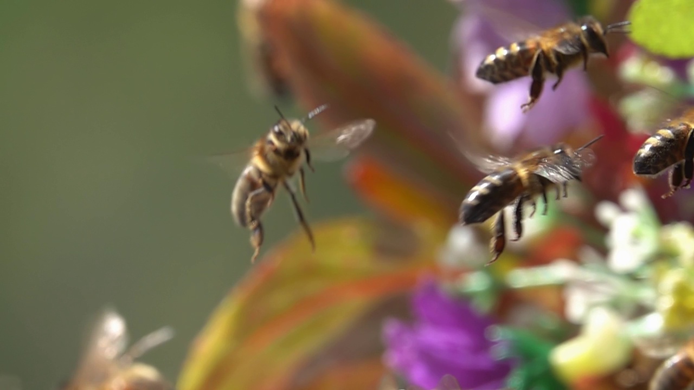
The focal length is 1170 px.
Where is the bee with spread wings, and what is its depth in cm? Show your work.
Location: (284, 166)
Edges: (232, 209), (369, 118)
Size in the image = √((369 − 232)² + (209 − 118)²) = 164 px
Physical size ≈ 1.7 cm
Depth = focal length × physical size / size in the image = 1170 × 1.7 / 164 = 12.1 cm
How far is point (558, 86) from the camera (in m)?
0.149
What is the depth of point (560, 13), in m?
0.147
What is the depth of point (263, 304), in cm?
16.4
